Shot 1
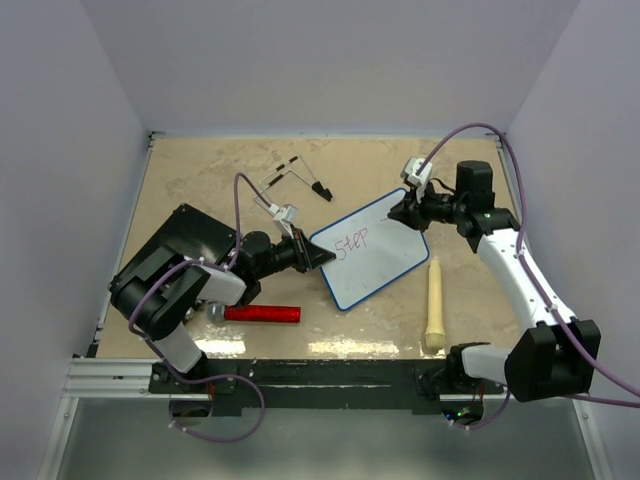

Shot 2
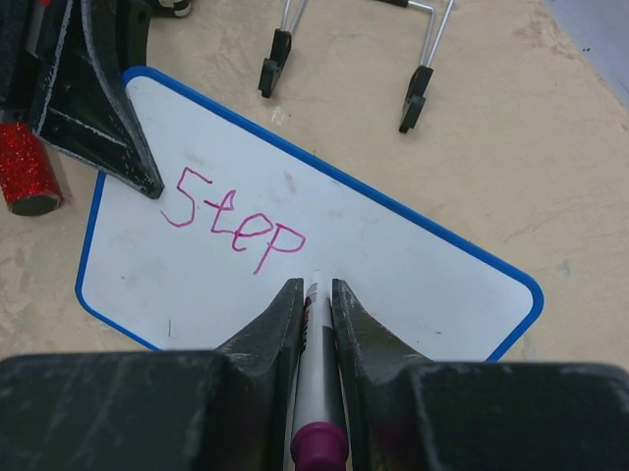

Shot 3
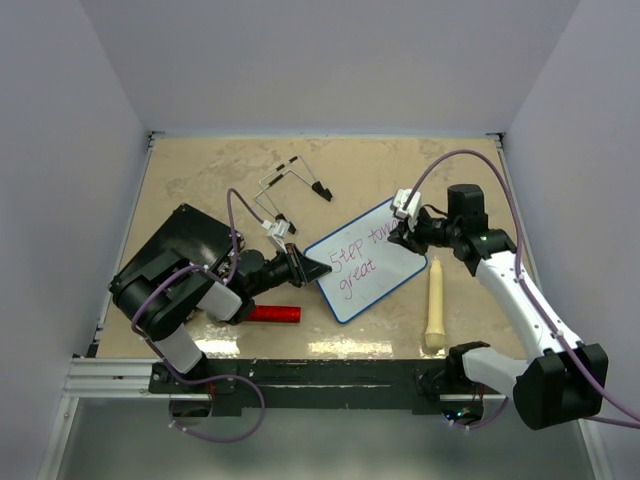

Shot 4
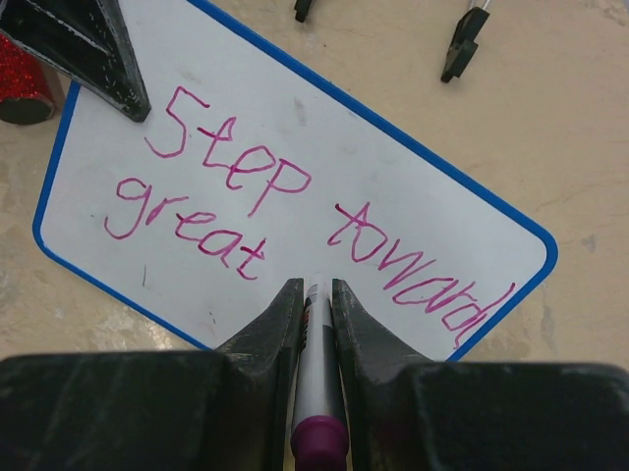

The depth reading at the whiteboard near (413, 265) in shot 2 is 0.24m.
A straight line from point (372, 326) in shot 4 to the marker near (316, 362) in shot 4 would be 0.02m long.
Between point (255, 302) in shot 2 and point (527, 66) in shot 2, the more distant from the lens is point (527, 66) in shot 2.
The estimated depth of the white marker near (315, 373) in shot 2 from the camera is 0.10m.
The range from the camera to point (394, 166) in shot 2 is 0.39m.
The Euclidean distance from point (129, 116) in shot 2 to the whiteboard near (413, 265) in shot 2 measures 0.20m.
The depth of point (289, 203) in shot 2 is 0.25m.
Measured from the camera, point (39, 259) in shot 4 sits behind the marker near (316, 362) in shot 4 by 0.20m.
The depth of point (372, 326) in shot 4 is 0.10m.
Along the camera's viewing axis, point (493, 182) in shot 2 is 0.39m out.
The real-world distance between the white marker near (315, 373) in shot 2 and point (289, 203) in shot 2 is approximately 0.16m.
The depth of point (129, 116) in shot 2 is 0.24m.
